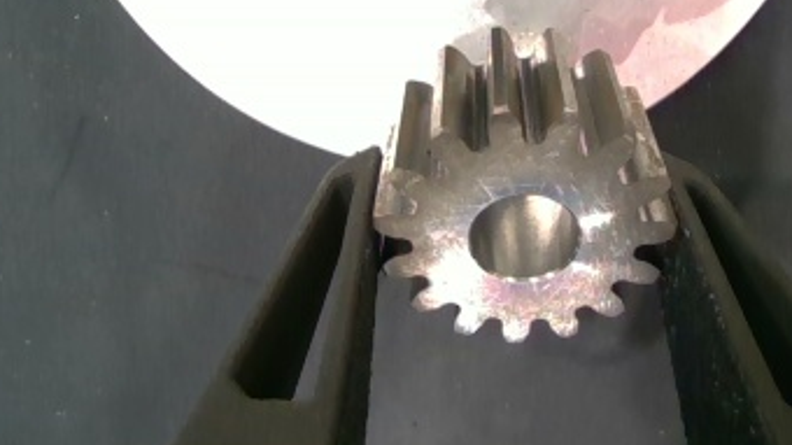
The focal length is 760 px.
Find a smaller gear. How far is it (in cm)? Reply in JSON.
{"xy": [518, 243], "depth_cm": 11.2}
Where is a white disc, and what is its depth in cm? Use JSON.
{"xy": [241, 15], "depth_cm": 14.8}
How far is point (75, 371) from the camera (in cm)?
20.6
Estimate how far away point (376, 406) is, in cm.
21.5
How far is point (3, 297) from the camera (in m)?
0.192
